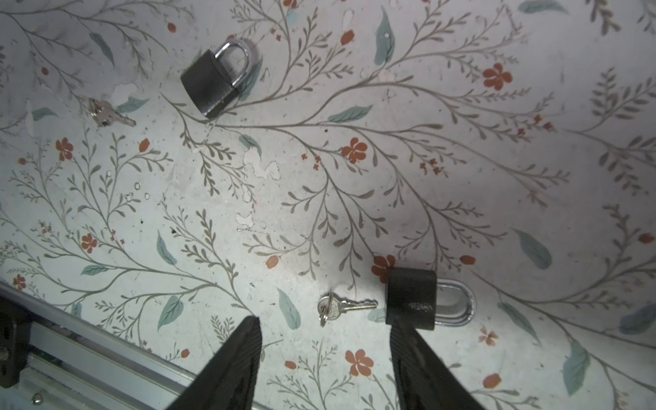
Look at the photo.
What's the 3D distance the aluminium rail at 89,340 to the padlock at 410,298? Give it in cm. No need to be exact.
~27 cm
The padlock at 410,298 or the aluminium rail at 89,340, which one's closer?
The padlock
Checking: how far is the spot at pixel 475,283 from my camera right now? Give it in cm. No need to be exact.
~14 cm
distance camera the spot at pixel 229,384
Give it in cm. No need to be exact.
~7 cm
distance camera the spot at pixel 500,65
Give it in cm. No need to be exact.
~13 cm
